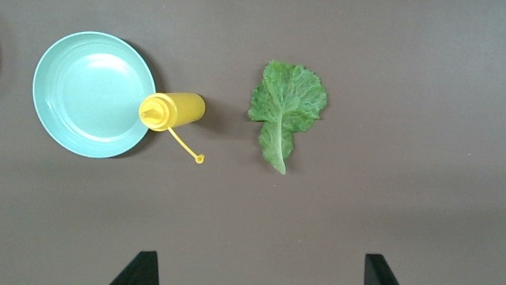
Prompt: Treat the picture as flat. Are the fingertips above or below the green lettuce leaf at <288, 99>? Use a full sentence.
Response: The fingertips appear below the green lettuce leaf at <288, 99> in the picture.

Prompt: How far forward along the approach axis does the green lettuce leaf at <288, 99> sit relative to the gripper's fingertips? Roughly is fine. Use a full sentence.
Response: In the pointing direction, the distance still to close between the jaws and the green lettuce leaf at <288, 99> is 16 inches.

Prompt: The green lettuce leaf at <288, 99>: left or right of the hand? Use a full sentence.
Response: With the gripper as reference, the green lettuce leaf at <288, 99> sits to the right.

